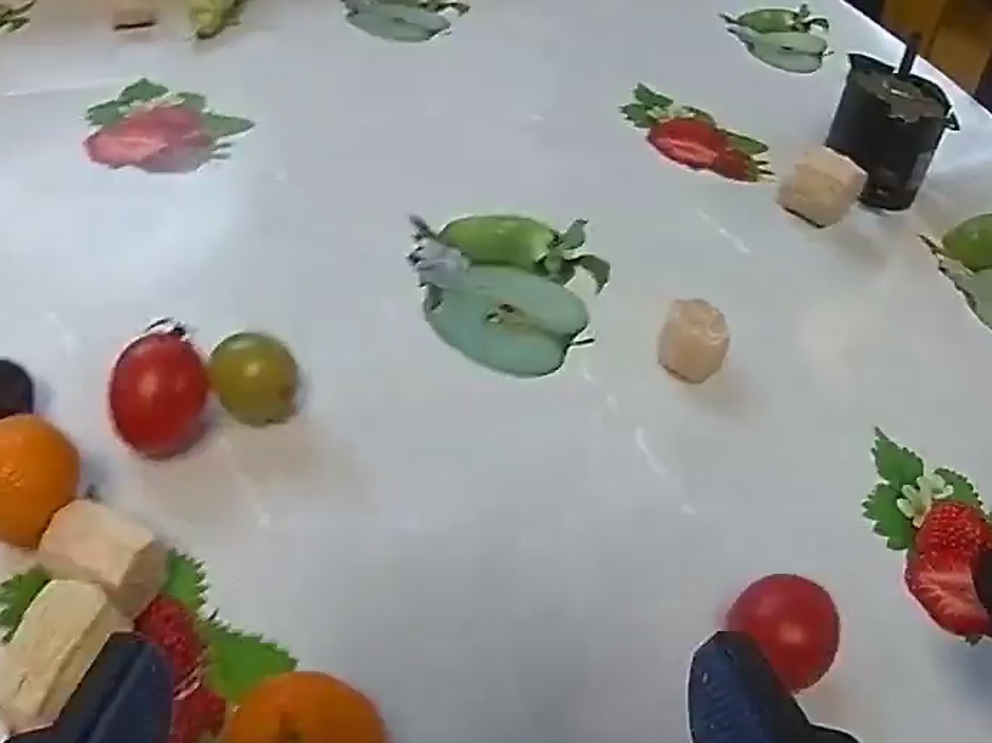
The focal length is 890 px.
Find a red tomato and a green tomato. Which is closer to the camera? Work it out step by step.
Red tomato: pixel (787, 614), depth ≈ 20.5 cm
Green tomato: pixel (253, 375), depth ≈ 25.3 cm
Comparison: 20.5 < 25.3
Closer: red tomato
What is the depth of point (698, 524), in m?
0.252
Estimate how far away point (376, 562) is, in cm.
23.7
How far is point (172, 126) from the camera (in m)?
0.377
